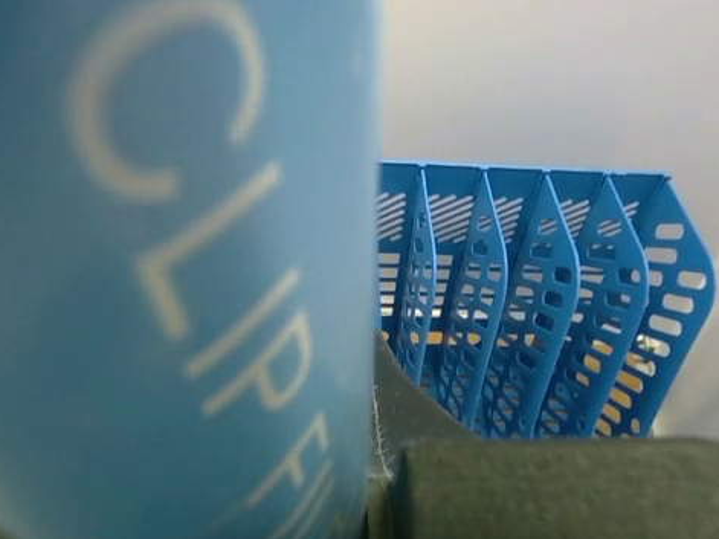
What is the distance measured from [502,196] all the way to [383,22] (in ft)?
0.595

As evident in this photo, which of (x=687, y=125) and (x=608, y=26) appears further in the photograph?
(x=687, y=125)

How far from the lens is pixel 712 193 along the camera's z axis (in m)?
0.591

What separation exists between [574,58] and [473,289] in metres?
0.217

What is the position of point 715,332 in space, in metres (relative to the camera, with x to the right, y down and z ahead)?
(0.382, 0.067, 0.637)

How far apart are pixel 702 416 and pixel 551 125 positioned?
14.21 inches

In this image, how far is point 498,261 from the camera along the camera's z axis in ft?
1.443

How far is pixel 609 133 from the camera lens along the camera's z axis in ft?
1.831

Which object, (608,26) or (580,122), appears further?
(580,122)

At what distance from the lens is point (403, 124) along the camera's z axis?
584 millimetres

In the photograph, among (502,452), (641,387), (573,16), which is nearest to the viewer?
(502,452)

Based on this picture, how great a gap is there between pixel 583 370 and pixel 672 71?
0.878 feet

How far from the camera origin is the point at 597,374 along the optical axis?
0.503m

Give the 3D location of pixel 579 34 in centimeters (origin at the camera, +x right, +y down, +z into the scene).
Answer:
(18.4, -19.7, 49.3)

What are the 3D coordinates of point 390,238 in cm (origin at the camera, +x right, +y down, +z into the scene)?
(2.8, -2.8, 55.2)

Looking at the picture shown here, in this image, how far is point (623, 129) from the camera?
0.553m

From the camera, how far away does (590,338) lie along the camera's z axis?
508mm

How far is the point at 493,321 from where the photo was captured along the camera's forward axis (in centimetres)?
45.3

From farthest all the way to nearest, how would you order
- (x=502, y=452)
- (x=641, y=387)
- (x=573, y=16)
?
1. (x=641, y=387)
2. (x=573, y=16)
3. (x=502, y=452)

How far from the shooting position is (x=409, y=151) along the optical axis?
60.7cm

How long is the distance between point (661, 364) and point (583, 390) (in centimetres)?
6.7

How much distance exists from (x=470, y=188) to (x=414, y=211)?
0.169 feet
